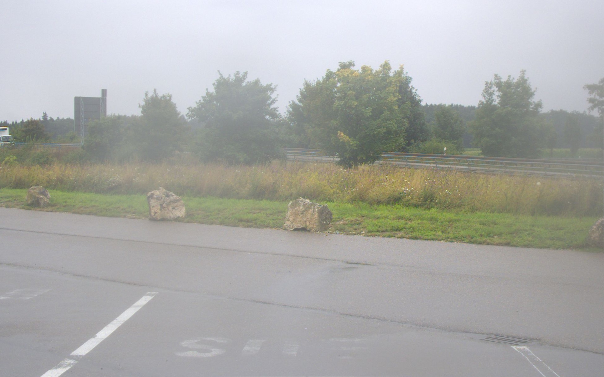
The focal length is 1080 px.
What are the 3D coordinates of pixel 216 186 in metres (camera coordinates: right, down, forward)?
(-2.07, 0.05, 26.80)

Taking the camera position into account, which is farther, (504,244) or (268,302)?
(504,244)

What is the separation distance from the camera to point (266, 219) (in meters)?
22.1

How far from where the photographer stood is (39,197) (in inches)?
1099

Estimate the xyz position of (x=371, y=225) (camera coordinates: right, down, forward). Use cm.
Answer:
(135, 76, 2033)

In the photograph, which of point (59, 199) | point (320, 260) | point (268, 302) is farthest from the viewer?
point (59, 199)

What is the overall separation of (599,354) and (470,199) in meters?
12.8

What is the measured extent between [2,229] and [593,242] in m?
12.0

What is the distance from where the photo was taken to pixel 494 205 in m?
21.0

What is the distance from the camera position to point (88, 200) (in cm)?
2829

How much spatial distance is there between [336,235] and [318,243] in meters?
1.66

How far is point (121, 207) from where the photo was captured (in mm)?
26211

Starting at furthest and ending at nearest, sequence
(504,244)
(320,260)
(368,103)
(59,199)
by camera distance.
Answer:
(368,103) → (59,199) → (504,244) → (320,260)

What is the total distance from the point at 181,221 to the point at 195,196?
395 centimetres

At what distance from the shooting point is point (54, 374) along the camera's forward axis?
25.9 ft

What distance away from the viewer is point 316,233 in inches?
789

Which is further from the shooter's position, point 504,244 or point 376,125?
point 376,125

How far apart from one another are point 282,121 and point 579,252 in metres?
62.8

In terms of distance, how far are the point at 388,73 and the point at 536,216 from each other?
37.9 metres

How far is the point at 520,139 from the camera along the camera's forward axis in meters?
79.9

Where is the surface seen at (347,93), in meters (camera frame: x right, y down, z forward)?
(2.56, -4.89, 58.34)

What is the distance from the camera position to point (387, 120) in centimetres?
5480

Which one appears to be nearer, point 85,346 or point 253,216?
point 85,346
